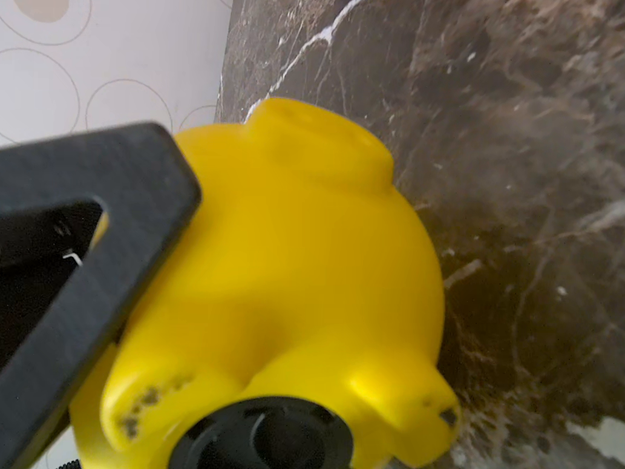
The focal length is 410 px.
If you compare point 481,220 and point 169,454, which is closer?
point 169,454

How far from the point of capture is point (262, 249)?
7.6 cm

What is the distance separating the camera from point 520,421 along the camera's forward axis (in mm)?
99

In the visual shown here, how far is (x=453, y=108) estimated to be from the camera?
0.14 meters

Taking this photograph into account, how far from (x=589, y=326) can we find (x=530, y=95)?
0.06 meters

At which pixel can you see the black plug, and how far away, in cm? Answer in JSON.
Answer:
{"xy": [185, 464], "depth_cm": 7.9}

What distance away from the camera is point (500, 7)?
126 millimetres

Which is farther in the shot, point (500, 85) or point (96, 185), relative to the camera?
point (500, 85)

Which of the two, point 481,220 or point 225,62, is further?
point 225,62

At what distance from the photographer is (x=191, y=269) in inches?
2.85

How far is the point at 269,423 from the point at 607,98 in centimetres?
10.1

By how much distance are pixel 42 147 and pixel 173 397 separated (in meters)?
0.04

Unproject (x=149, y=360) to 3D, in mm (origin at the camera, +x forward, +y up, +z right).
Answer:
(63, -19, -26)

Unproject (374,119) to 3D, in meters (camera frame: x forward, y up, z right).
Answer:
(0.180, 0.046, 0.026)

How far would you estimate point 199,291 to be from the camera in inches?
2.78

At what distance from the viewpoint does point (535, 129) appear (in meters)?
0.11

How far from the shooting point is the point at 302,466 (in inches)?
3.52

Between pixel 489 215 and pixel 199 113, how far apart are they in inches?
20.41
